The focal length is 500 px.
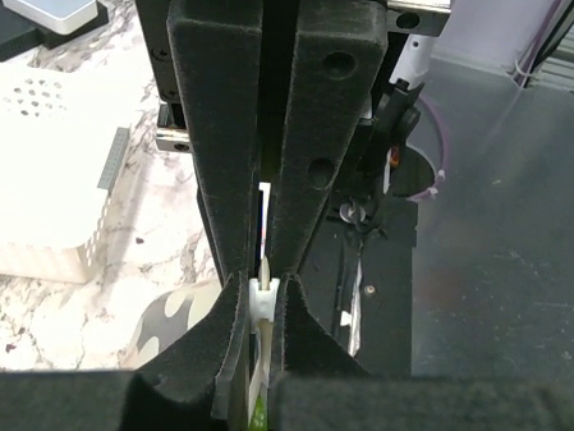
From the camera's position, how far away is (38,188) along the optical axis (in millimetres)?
536

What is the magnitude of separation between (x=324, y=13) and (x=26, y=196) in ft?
1.644

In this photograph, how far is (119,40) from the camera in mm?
701

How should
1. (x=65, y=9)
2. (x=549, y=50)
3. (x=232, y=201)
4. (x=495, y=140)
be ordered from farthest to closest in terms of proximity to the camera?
(x=549, y=50)
(x=495, y=140)
(x=65, y=9)
(x=232, y=201)

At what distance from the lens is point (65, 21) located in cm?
64.3

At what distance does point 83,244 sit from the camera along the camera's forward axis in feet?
1.388

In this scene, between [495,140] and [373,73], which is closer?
[373,73]

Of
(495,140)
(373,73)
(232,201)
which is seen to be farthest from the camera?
(495,140)

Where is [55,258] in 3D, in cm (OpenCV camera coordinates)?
(-20.1, 3.8, 43.5)

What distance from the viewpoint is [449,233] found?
0.596 meters

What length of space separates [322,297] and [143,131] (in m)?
0.297

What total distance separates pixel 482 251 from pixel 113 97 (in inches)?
17.81

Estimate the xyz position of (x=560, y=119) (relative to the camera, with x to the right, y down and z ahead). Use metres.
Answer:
(0.420, -0.147, 0.762)

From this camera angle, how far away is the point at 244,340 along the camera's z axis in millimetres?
96

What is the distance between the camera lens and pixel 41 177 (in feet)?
1.788

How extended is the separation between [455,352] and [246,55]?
1.522 feet

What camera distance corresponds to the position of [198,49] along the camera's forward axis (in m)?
0.116

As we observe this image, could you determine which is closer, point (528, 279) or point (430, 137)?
point (528, 279)

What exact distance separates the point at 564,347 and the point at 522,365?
0.200 ft

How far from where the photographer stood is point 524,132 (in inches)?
28.74

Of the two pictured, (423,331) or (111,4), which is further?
(111,4)

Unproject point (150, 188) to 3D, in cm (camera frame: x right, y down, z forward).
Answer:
(-15.3, -3.0, 56.2)

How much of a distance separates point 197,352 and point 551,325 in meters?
0.559
